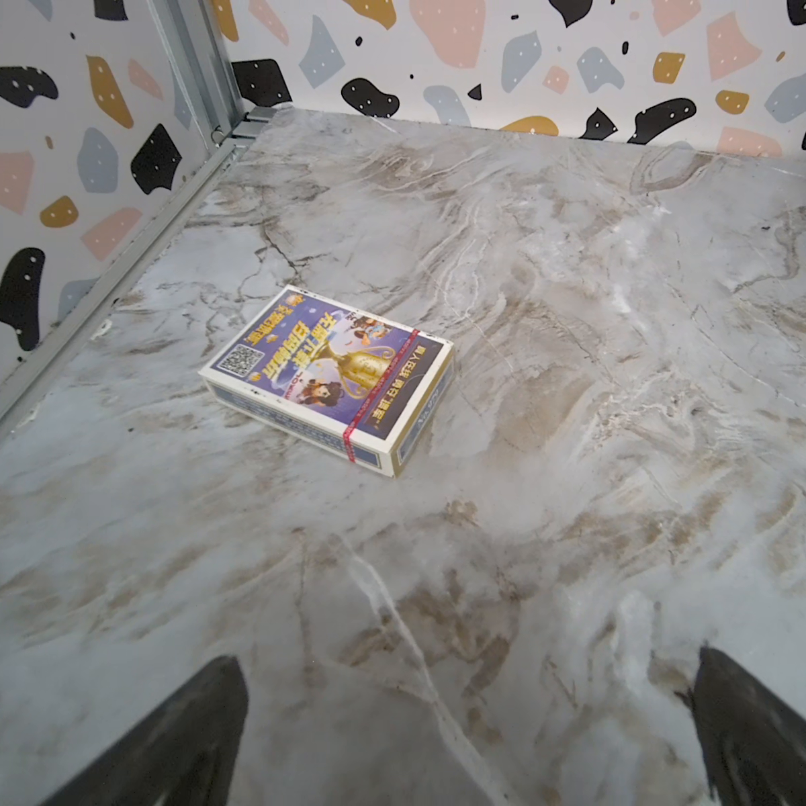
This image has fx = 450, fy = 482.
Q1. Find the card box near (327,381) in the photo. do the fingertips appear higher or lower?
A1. lower

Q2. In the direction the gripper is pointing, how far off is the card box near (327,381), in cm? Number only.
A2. 10.6

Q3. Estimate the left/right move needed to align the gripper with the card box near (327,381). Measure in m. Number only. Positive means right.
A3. -0.056

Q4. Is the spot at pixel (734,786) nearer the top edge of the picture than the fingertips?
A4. no

